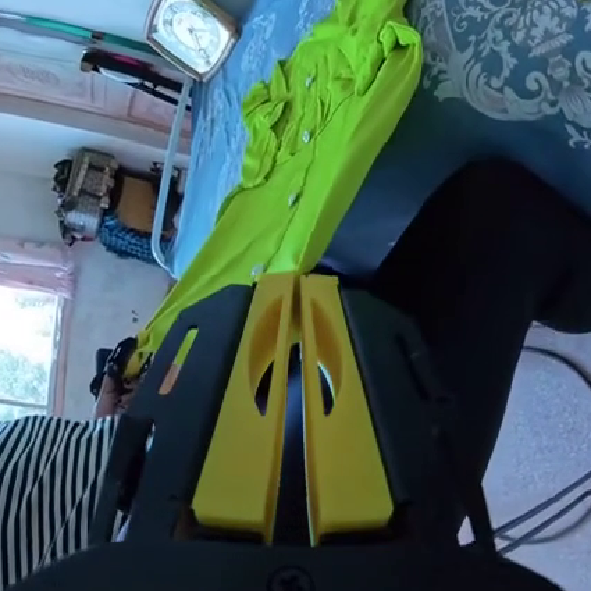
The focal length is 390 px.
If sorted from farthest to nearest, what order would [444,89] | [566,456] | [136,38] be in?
[136,38]
[566,456]
[444,89]

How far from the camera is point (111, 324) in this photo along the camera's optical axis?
529.5 centimetres

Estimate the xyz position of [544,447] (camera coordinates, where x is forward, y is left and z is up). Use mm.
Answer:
(1154, -874, -534)

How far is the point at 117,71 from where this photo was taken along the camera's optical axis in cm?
244.5

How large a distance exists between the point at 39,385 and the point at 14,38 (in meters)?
4.592

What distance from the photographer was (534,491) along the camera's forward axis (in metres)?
1.143

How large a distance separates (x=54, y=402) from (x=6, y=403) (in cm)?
79.5

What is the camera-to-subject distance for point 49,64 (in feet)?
8.371

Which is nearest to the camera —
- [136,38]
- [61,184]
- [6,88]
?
[136,38]

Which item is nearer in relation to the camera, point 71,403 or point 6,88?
point 6,88

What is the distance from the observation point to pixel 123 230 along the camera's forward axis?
4508 millimetres

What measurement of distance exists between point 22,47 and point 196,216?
86.97 inches

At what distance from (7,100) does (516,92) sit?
184.84 inches

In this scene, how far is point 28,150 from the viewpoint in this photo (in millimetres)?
4071

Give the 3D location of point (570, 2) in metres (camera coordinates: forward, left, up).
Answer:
(0.394, -0.413, 0.434)

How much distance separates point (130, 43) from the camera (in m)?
2.377

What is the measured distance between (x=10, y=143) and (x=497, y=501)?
224.60 inches

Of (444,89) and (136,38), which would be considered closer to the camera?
(444,89)

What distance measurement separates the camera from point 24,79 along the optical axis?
2.828 metres

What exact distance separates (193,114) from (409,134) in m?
2.318

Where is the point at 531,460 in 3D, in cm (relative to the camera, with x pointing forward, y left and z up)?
(118.4, -84.8, -59.5)

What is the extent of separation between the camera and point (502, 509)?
48.54 inches

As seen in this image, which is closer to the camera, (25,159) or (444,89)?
(444,89)
